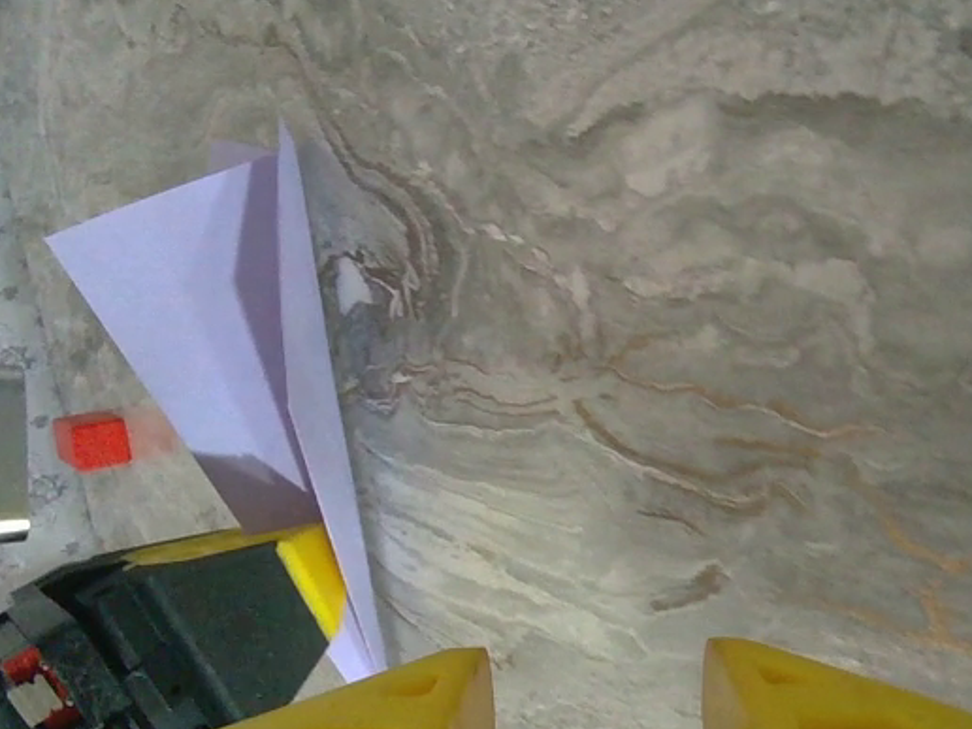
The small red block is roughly 5.0 cm across.
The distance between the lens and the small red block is 46.8 cm.
